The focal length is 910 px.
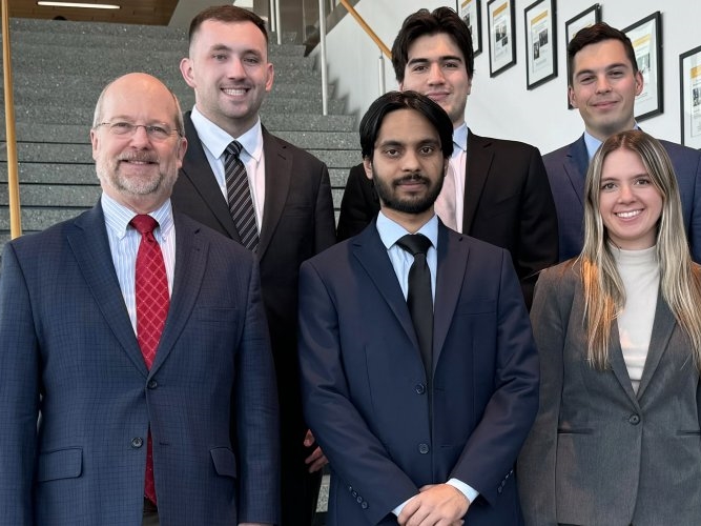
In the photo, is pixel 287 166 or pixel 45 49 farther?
pixel 45 49

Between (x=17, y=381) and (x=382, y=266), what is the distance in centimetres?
80

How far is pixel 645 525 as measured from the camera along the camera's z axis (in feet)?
6.53

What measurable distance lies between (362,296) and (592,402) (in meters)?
0.57

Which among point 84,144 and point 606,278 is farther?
point 84,144

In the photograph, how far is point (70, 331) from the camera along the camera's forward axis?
5.70 feet

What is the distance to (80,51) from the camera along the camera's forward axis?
705 centimetres

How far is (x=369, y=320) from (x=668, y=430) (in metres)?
0.70

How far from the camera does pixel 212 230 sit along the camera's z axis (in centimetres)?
198

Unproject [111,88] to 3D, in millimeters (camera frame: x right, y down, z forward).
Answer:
(-494, -360, 1880)

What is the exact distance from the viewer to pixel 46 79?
643 cm

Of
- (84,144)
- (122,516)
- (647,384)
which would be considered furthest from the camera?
(84,144)

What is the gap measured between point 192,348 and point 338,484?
17.8 inches

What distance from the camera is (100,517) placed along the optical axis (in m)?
1.69

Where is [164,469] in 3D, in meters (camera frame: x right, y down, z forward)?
(-0.35, 0.39, 1.72)

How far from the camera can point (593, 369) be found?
2041 millimetres

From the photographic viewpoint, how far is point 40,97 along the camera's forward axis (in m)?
6.32

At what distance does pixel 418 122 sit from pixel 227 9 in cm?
66

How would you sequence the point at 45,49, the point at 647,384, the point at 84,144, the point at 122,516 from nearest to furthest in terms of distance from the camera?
the point at 122,516
the point at 647,384
the point at 84,144
the point at 45,49

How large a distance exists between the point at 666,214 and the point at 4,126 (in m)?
3.57

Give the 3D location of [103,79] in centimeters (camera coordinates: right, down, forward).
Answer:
(-180, -134, 662)

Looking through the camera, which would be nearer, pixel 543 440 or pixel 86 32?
pixel 543 440

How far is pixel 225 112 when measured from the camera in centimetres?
229
